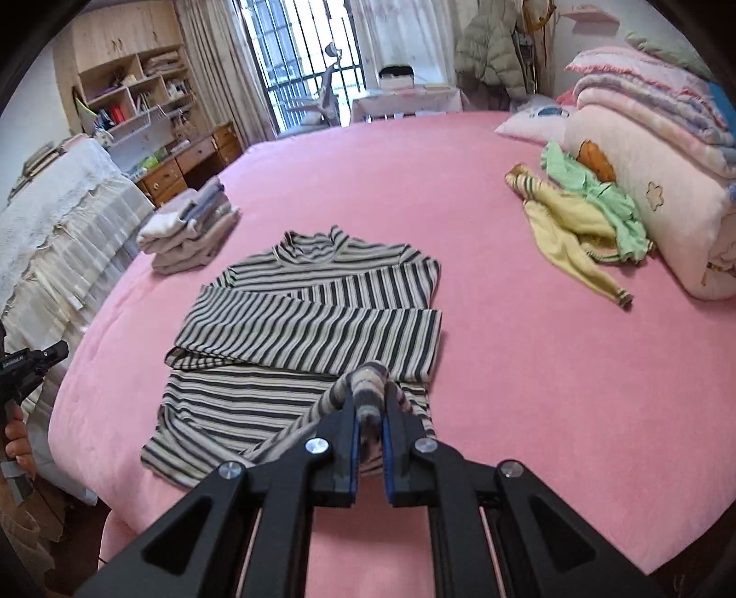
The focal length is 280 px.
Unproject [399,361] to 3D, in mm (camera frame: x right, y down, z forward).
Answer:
(36, 54, 332)

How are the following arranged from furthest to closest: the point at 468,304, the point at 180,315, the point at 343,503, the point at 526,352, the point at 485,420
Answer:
the point at 180,315 > the point at 468,304 > the point at 526,352 > the point at 485,420 > the point at 343,503

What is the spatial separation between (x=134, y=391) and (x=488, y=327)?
0.61 m

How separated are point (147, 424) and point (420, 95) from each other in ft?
6.24

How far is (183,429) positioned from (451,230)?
570 millimetres

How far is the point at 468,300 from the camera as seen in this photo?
396 millimetres

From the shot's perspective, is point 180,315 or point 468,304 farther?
point 180,315

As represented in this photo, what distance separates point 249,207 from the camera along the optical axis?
0.74 meters

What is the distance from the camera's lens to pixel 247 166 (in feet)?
3.49

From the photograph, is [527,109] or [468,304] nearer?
[468,304]

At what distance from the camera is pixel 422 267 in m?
0.44

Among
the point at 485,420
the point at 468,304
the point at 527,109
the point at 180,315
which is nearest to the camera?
the point at 485,420

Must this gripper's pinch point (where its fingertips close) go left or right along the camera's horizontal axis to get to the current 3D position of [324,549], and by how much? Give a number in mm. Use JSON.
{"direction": "left", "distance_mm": 48}

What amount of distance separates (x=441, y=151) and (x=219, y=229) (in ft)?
2.35

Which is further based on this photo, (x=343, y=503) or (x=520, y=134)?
(x=520, y=134)

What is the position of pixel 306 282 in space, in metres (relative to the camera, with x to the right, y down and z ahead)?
(-0.110, -0.057, 0.473)

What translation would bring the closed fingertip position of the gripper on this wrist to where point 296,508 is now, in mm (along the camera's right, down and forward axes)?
(-19, 9, -75)

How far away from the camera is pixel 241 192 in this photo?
84.1cm

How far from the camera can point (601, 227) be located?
38.7 centimetres

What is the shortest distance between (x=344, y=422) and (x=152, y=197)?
1.86 metres

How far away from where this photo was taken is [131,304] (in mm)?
547

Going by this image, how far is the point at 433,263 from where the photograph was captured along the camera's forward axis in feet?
1.46

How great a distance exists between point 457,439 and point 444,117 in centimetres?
141.5

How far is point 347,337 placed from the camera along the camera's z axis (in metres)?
0.37

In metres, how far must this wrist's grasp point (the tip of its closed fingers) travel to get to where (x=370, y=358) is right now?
0.22

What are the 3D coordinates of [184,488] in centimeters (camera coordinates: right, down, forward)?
(-24.5, 22.7, 25.7)

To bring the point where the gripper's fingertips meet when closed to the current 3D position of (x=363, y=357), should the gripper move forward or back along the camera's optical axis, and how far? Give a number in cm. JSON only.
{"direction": "forward", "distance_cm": 21.8}
